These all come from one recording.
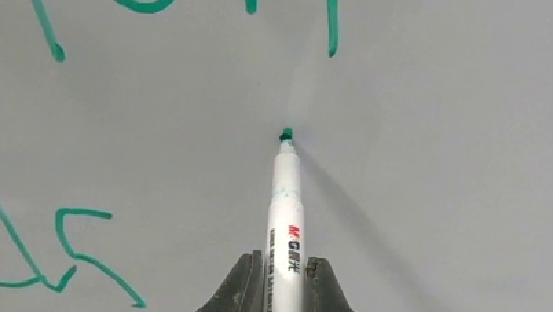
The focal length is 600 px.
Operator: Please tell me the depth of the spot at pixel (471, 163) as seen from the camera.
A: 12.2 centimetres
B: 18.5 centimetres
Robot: B
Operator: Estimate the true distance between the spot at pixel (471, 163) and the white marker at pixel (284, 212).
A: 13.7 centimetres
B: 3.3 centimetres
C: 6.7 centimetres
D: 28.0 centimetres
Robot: C
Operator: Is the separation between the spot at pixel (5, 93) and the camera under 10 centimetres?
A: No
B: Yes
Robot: A
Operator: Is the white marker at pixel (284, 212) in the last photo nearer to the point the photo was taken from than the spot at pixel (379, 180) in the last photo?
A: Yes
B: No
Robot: A
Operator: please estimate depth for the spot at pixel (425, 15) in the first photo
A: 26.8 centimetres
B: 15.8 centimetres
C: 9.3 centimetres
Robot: B
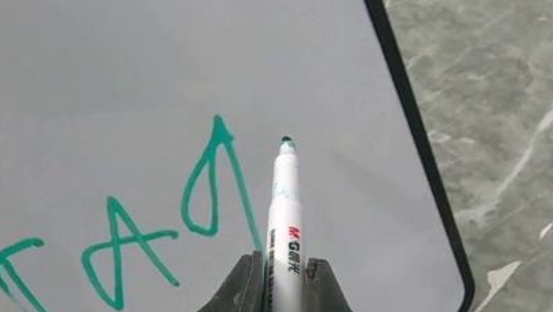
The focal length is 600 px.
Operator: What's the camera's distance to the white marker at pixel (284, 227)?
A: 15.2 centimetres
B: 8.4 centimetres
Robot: A
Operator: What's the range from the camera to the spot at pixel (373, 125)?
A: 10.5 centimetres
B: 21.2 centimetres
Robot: B
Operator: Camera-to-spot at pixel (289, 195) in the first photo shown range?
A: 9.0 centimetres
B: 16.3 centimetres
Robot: B
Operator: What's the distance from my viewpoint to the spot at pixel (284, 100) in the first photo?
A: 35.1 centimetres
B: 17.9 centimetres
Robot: B
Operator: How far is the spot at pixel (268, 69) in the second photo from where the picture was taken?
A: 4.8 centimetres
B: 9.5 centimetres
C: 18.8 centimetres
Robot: C
